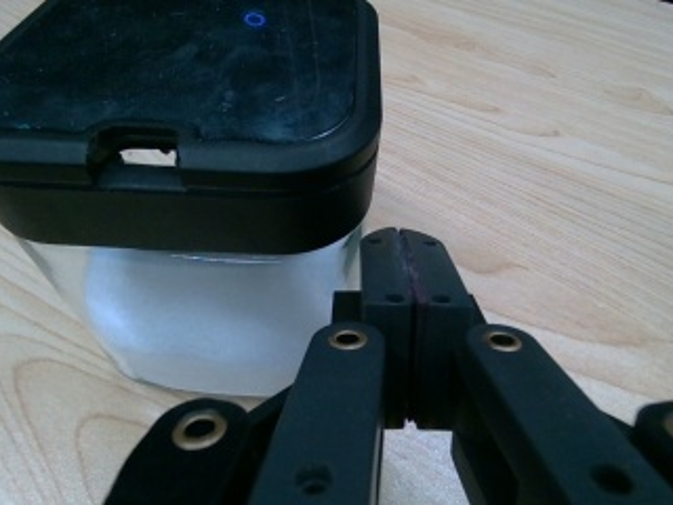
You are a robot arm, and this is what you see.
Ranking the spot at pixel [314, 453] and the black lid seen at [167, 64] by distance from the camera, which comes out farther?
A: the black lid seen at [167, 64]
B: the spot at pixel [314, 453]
A
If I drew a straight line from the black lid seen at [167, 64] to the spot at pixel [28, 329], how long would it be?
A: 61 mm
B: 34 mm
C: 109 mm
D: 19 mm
C
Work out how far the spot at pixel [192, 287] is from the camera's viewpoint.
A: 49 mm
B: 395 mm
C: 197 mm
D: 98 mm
D
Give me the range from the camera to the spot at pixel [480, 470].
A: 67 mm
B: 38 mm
A
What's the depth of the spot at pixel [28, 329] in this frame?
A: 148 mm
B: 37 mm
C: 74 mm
A
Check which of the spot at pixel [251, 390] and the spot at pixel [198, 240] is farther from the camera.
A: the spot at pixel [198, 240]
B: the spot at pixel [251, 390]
B
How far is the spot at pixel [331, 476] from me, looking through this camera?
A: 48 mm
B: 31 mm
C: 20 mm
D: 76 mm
A
